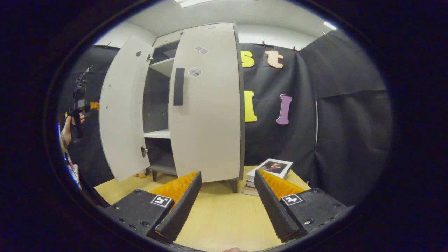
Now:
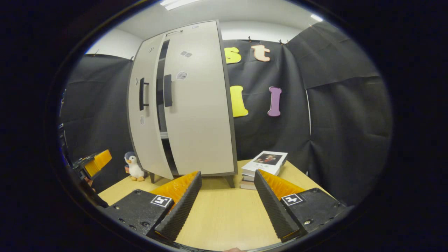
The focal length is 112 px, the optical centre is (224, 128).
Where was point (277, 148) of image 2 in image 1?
[283, 157]
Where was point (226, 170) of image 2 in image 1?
[231, 175]
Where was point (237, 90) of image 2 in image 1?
[248, 95]
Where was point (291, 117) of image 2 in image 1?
[299, 127]
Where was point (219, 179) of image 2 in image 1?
[222, 183]
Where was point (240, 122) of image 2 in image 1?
[249, 128]
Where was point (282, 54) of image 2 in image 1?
[295, 61]
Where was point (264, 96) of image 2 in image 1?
[274, 103]
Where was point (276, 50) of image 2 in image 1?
[290, 57]
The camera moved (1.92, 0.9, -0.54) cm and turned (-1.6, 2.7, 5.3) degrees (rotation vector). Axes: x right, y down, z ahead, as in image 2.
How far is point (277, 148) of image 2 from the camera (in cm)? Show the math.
Same point in image 1: (283, 157)
Lens distortion: too large to triangulate
Estimated depth ≈ 94.2 cm
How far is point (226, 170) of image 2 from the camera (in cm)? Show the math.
Same point in image 1: (231, 175)
Lens distortion: too large to triangulate
Estimated depth ≈ 45.2 cm
